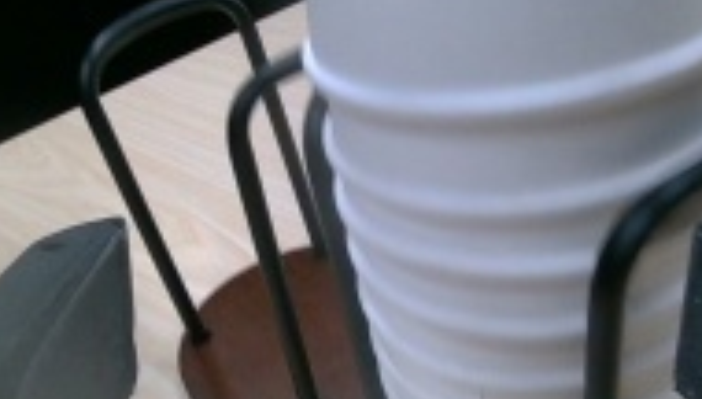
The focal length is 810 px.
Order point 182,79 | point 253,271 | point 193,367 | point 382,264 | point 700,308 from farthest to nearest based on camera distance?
point 182,79, point 253,271, point 193,367, point 382,264, point 700,308

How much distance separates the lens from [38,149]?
0.525 m

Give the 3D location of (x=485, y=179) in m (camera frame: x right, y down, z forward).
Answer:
(0.023, -0.003, 0.140)

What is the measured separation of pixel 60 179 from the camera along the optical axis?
48.1cm

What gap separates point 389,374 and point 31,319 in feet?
0.442

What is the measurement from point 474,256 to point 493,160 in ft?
0.065

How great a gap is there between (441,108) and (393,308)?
0.054m

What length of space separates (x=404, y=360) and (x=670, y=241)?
6.3cm

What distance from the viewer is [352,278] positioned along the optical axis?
7.91 inches

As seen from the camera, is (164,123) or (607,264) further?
(164,123)

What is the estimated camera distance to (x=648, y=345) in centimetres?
15.7

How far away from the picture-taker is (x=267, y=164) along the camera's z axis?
0.443 metres

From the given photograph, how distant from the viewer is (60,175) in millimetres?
484

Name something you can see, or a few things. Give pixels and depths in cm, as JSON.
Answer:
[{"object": "cups", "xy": [511, 145], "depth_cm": 13.6}]

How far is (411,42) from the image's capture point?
133 mm

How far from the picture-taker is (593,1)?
4.91 inches

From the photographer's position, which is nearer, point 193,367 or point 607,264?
point 607,264

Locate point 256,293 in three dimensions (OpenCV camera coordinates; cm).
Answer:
(-3.8, 3.8, 32.2)
